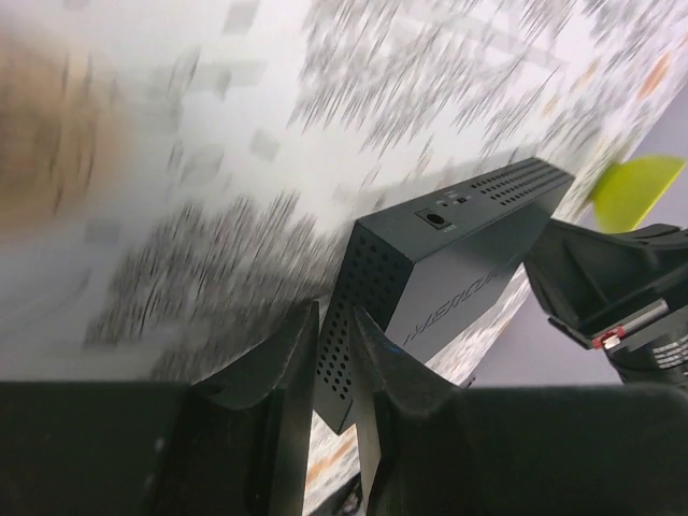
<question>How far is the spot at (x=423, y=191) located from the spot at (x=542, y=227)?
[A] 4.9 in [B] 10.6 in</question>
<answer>A</answer>
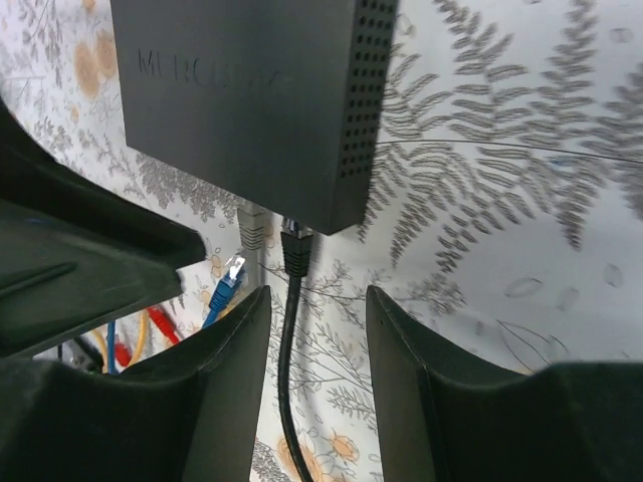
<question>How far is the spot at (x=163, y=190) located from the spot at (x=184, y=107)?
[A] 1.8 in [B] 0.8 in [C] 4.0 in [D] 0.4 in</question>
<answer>C</answer>
